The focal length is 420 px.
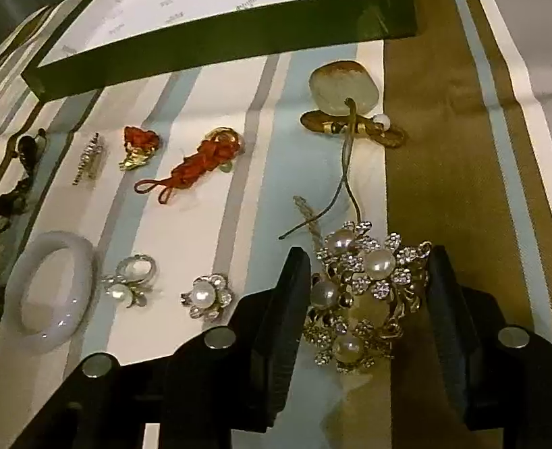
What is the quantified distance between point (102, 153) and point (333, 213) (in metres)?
0.162

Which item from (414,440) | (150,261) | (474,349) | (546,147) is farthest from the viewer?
(150,261)

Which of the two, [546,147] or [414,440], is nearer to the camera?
[414,440]

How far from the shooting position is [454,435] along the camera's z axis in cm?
11.1

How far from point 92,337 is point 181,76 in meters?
0.179

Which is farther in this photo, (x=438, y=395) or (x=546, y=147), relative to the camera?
(x=546, y=147)

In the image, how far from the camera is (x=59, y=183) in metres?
0.251

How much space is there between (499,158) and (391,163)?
0.048 m

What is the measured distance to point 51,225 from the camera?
23.1 cm

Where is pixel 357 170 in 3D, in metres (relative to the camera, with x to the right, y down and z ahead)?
(0.036, -0.024, 0.181)

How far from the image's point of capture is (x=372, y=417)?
123 millimetres

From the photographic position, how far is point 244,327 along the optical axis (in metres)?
0.091

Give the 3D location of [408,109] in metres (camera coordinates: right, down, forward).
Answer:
(0.064, -0.056, 0.190)

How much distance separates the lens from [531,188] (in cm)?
14.7

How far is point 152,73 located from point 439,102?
0.208m

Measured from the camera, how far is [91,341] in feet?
0.578

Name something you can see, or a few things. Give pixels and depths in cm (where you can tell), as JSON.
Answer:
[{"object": "crystal clip", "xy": [89, 161], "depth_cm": 24.5}, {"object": "pale stone pendant", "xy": [339, 86], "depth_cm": 20.0}, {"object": "white bangle", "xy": [55, 292]}]

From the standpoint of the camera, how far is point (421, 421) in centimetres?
11.7
